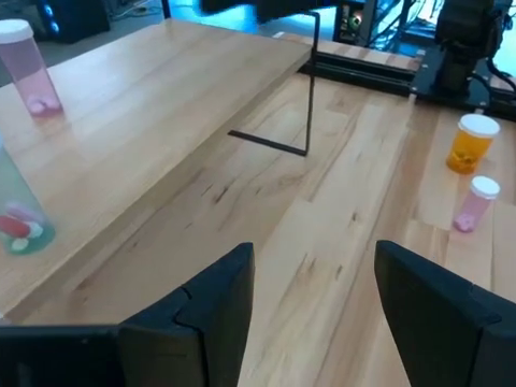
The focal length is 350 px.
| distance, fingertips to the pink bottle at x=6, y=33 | 25 cm |
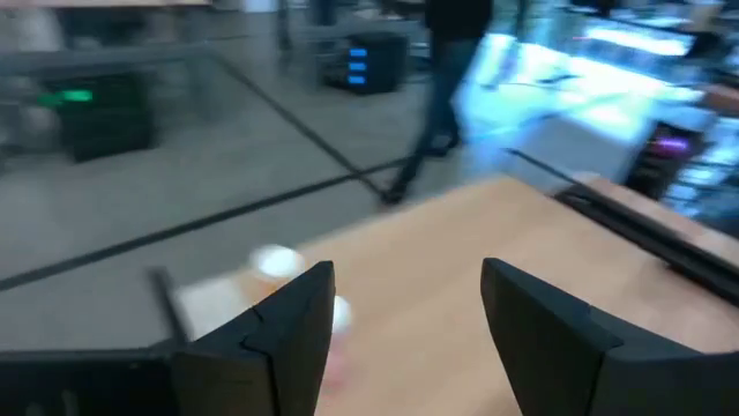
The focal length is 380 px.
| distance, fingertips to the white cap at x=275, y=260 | 15 cm |
